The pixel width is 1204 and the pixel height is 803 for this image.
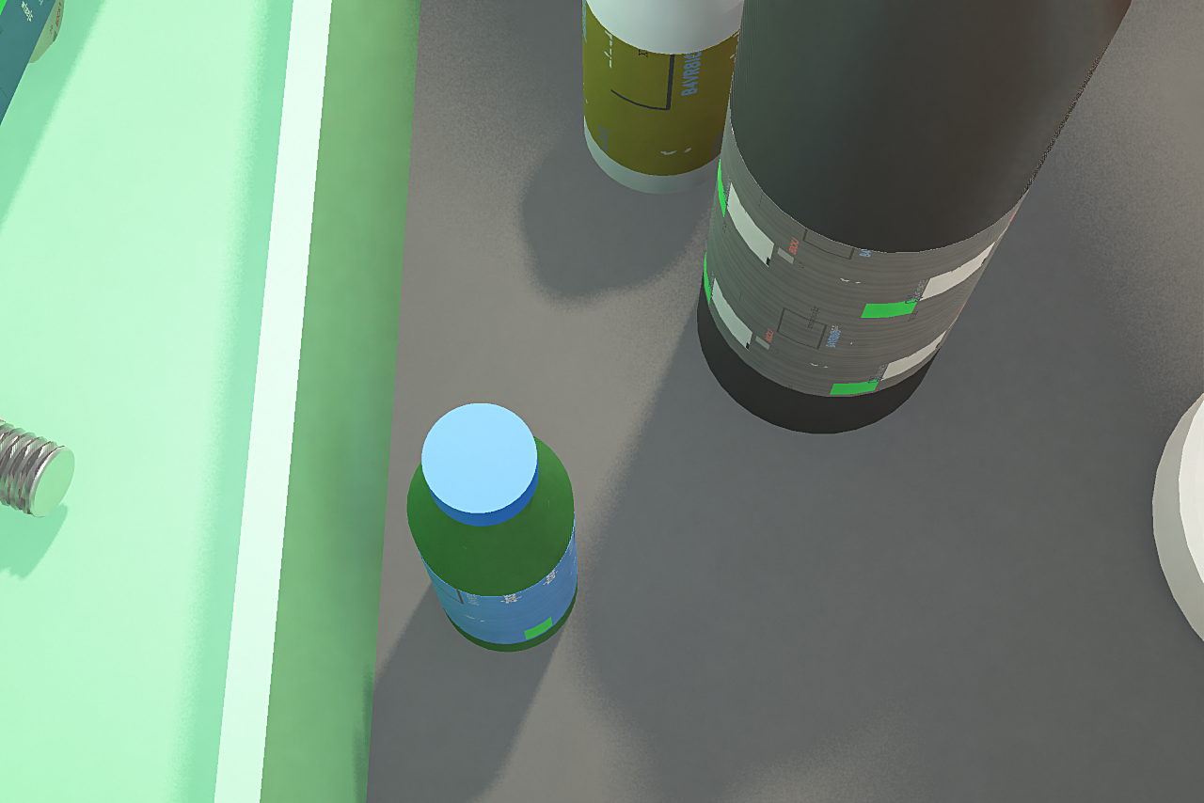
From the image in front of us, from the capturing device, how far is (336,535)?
0.462 meters

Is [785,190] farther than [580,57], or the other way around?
[580,57]

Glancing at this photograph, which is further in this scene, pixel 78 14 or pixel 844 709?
pixel 78 14

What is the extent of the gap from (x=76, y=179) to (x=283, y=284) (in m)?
0.234

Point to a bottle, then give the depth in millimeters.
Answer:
(495, 527), 431 millimeters

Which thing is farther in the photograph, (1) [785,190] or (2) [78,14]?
(2) [78,14]

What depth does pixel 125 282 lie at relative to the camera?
590 mm

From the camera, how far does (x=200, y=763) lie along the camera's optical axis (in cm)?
53.3

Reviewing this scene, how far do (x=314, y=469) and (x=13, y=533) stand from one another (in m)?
0.187

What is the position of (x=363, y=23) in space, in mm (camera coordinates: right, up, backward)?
(-73, 116, -492)

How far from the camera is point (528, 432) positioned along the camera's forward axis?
0.420 metres

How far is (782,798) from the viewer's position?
20.96 inches

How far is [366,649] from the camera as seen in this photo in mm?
525

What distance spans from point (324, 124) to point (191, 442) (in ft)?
0.590

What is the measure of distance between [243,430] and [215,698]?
0.311ft

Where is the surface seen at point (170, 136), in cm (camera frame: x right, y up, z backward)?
(-16.4, 10.0, -61.0)

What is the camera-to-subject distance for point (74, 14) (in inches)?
24.70

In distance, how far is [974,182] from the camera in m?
0.393
